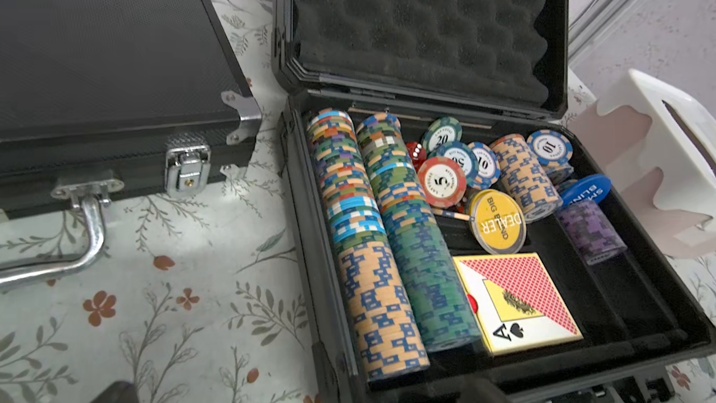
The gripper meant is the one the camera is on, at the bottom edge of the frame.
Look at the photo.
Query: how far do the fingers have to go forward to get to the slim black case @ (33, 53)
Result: 139mm from the fingertips.
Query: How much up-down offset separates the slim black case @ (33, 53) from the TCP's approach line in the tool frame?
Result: Shift 70mm up to line up.
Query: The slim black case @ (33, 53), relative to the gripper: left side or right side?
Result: It's left for the slim black case @ (33, 53).
